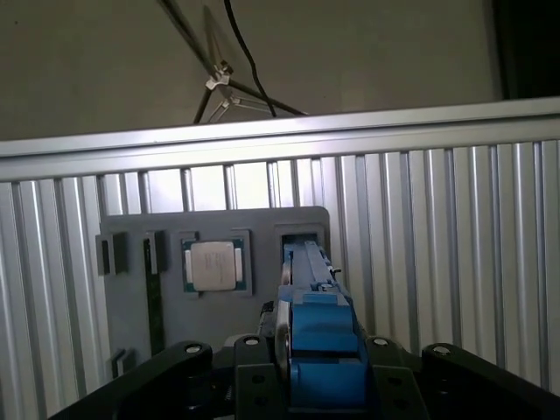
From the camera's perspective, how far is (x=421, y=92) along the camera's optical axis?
1.072m

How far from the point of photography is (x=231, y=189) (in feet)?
1.025

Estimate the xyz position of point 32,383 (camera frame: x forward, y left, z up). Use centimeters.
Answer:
(32.3, 23.7, -16.4)

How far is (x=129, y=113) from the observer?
43.29 inches

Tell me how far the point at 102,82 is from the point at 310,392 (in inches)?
49.46

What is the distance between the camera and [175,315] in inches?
12.24

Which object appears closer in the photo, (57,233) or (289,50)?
(57,233)

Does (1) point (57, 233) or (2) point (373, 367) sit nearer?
(2) point (373, 367)

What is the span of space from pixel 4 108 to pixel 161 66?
1.764 feet

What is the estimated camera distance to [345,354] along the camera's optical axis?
99 mm

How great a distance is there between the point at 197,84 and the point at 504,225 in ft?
3.309

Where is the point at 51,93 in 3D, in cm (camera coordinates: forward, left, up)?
(110.7, 75.3, 38.7)

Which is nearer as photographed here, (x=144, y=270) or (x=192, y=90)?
(x=144, y=270)

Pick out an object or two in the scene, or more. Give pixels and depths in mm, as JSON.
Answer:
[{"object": "square silver processor chip", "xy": [212, 265], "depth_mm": 294}]

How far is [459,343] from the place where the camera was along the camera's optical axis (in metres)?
0.317

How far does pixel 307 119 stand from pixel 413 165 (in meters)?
0.105

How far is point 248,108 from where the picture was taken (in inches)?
39.24

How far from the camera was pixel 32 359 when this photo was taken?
322mm
